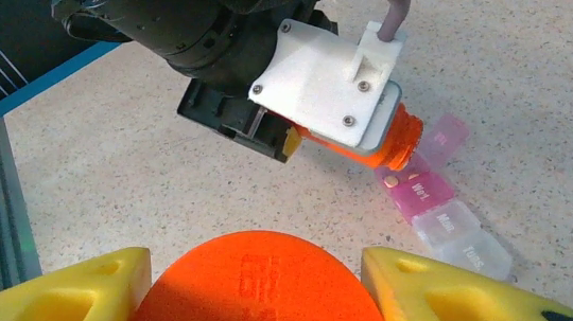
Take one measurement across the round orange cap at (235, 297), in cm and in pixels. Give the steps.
Real size ≈ 4.2 cm
Endpoints: (146, 297), (370, 297)
Apparent size = 370 - 146 = 224 px
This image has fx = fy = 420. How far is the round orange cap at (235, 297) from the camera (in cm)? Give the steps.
Distance = focal length * real size / apparent size = 420 * 4.2 / 224 = 7.9 cm
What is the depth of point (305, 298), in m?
0.08
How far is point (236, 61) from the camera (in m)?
0.23
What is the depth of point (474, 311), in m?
0.07
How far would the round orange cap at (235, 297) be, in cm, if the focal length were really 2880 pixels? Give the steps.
Distance = focal length * real size / apparent size = 2880 * 4.2 / 224 = 54.0 cm
